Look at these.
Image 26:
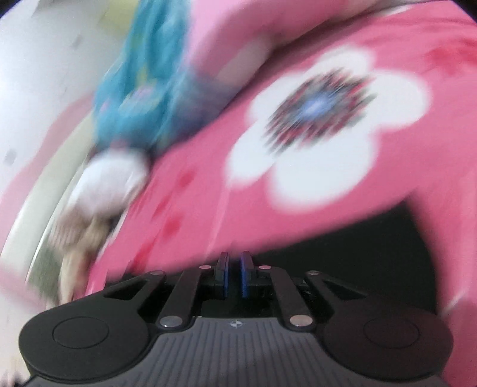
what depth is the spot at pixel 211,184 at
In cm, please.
About 27.7 centimeters

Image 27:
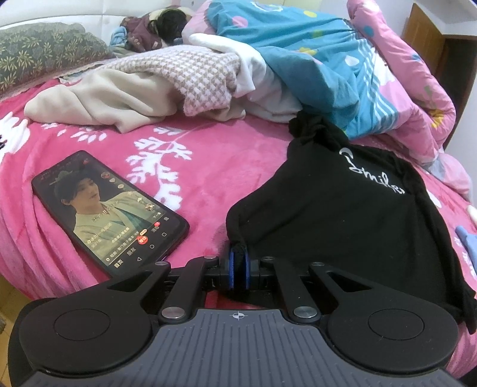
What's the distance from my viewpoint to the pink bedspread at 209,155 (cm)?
About 26.6 centimeters

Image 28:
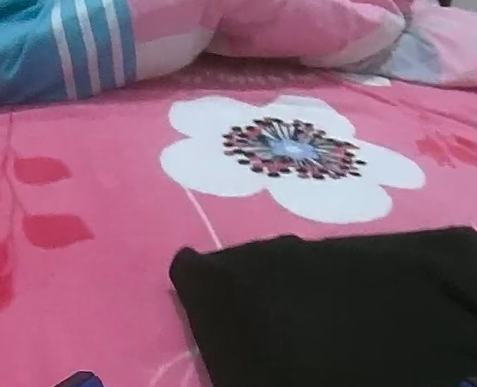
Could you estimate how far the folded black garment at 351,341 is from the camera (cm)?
About 26.1 centimeters

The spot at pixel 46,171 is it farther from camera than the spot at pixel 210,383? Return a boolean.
True

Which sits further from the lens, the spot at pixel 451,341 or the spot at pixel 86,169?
The spot at pixel 86,169

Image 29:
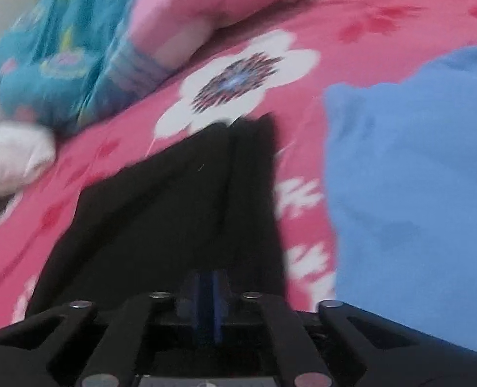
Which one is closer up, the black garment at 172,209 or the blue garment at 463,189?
The blue garment

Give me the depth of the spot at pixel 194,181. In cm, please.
About 28.1 centimeters

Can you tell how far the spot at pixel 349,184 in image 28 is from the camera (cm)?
About 46.1 centimeters

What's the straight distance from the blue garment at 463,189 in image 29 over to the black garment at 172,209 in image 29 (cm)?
About 20.1 centimeters

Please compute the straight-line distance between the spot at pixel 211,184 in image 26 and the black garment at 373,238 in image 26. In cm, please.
About 20.7 centimeters

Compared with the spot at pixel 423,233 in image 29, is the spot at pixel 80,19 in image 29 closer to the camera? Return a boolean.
False

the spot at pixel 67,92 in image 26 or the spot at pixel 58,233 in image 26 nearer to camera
The spot at pixel 58,233 in image 26

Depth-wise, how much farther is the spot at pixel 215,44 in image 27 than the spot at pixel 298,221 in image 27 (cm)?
About 15.7 centimeters

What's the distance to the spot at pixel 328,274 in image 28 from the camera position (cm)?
About 30.4 centimeters

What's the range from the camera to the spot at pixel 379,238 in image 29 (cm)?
About 16.5 centimeters

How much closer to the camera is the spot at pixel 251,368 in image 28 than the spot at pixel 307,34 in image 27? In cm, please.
35.7 centimeters

